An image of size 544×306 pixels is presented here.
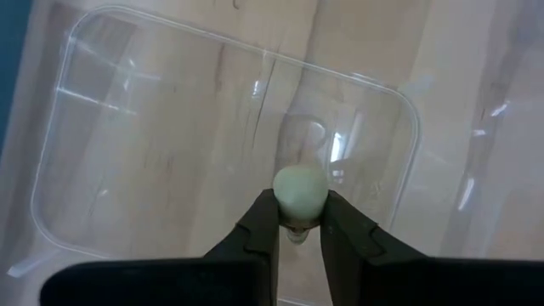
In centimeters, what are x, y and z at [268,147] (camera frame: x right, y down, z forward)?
(-0.3, -0.4, 13.7)

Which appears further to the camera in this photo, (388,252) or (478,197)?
(478,197)

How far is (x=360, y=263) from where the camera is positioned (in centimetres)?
6.1

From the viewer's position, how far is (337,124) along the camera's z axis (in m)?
0.14

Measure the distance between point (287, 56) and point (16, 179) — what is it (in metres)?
0.14

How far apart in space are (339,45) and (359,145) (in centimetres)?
5.1

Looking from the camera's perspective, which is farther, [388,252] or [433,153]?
[433,153]

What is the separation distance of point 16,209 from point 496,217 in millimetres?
246

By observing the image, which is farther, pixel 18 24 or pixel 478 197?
pixel 478 197

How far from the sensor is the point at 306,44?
13.4 centimetres

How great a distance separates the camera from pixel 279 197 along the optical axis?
0.10 m

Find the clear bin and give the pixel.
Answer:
(102, 136)

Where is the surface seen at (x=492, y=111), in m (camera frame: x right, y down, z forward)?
(0.114, -0.023, 0.143)

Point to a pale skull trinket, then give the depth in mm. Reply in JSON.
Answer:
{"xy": [299, 190], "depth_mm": 94}

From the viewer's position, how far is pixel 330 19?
134 mm

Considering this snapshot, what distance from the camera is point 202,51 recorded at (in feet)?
0.43

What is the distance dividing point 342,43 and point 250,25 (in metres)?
0.05

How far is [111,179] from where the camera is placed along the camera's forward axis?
0.13 metres

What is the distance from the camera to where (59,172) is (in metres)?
0.13
